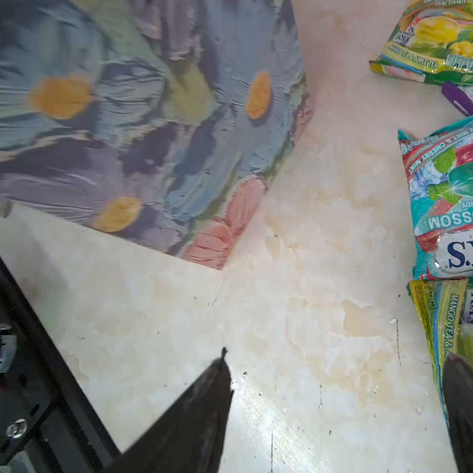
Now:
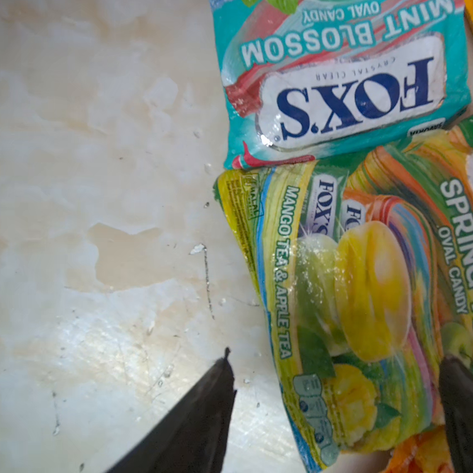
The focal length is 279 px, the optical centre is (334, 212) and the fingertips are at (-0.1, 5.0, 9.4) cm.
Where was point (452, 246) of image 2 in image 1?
out of view
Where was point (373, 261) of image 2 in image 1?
out of view
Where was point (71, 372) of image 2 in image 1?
[329, 376]
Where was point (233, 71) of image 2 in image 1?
[422, 229]
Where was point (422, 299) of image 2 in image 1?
out of view
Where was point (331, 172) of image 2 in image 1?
out of view
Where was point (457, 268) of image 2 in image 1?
out of view
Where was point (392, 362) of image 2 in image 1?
out of view
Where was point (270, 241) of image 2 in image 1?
[442, 323]
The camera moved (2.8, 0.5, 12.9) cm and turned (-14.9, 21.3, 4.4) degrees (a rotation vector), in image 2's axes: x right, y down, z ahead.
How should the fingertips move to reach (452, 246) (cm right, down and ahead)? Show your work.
Match in image 1: out of view, so can't triangulate
Depth: about 12.1 cm
Right of the camera = (x - centre x) * depth / focal length = (452 - 334) * 12.1 / 279 = 5.1 cm
Down from the camera = (y - centre y) * depth / focal length = (246 - 212) * 12.1 / 279 = 1.5 cm
From the fingertips = (right, down, depth) - fingertips = (5.1, 1.5, 12.1) - (-0.1, 5.0, 9.4) = (5.2, -3.5, 2.7) cm
Between the fingers? no
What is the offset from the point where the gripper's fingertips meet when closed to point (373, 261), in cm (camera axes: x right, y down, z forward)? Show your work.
Match in image 1: out of view, so can't triangulate
Depth: about 11.5 cm
Right of the camera = (x - centre x) * depth / focal length = (373 - 334) * 11.5 / 279 = 1.6 cm
Down from the camera = (y - centre y) * depth / focal length = (261 - 212) * 11.5 / 279 = 2.0 cm
From the fingertips = (right, down, depth) - fingertips = (1.6, 2.0, 11.5) - (-0.1, 5.0, 9.4) = (1.7, -3.0, 2.1) cm
Between the fingers? no
